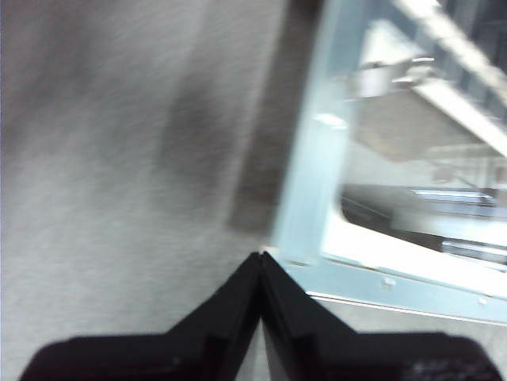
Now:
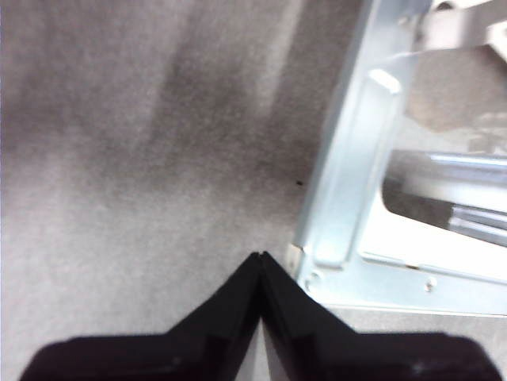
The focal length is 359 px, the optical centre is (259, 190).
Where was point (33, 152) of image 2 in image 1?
[67, 179]
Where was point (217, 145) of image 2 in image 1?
[207, 173]
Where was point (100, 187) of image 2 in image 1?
[116, 207]
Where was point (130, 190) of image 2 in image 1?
[139, 209]
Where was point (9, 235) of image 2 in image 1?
[46, 245]
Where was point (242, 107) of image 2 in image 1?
[226, 143]
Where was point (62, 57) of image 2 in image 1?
[92, 109]
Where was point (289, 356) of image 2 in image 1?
on the gripper
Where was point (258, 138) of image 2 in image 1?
[240, 167]
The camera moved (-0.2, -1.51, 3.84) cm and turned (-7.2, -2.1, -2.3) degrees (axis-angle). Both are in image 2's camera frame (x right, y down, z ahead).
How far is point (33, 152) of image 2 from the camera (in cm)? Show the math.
In image 1: (67, 179)
Lens distortion: small
Without the rotation = (67, 179) rotated by (7.2, 2.1, 2.3) degrees = (83, 127)
Disparity in x = 83 - 33 = 50 px
Pixels from centre = 83 - 259 = -176 px
Depth = (focal length × move right - pixels from centre × move ahead) / disparity = (359 × (-0.2) - (-176) × 3.84) / 50 = (-71.8 - (-675.84)) / 50 = 604.04 / 50 = 12.1 cm
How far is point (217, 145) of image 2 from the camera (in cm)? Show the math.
In image 1: (207, 173)
Lens distortion: small
Without the rotation = (207, 173) rotated by (7.2, 2.1, 2.3) degrees = (221, 126)
Disparity in y = 126 - 145 = -19 px
Pixels from centre = 126 - 190 = -64 px
Depth = (focal length × move down - pixels from centre × move ahead) / disparity = (359 × (-1.51) - (-64) × 3.84) / (-19) = (-542.09 - (-245.76)) / (-19) = -296.33 / (-19) = 15.6 cm
